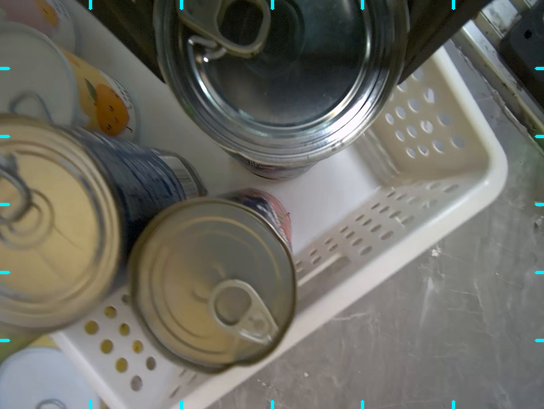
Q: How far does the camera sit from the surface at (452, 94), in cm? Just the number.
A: 11.5
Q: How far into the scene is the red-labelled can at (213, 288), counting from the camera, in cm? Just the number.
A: 10.3
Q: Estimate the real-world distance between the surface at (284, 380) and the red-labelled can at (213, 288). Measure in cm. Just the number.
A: 17.8
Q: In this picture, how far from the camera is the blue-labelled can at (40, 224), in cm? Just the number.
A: 10.4
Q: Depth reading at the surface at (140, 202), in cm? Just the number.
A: 11.4
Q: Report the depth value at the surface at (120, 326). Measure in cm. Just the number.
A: 16.6
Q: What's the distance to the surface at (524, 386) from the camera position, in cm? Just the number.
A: 20.8
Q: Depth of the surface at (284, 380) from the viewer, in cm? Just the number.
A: 22.4
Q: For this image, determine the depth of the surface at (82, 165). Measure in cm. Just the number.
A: 9.9
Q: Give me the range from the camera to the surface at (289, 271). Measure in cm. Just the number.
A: 10.0
